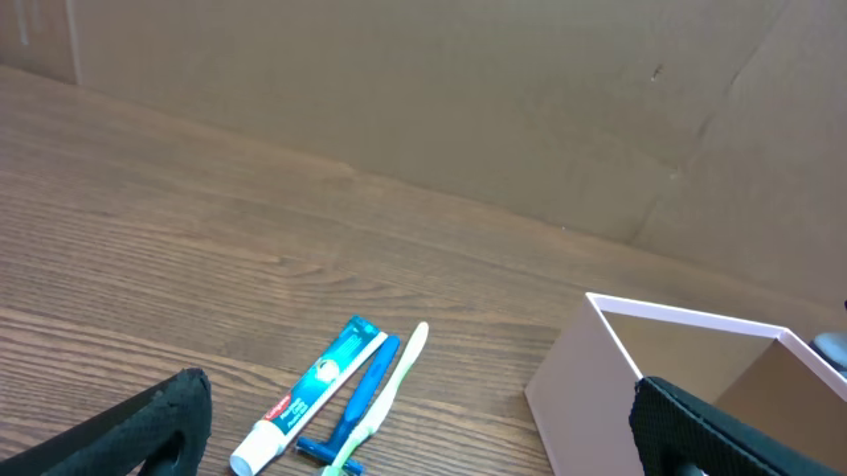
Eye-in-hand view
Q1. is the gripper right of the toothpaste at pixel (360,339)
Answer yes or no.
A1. yes

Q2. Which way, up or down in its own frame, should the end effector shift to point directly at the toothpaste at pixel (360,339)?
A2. down

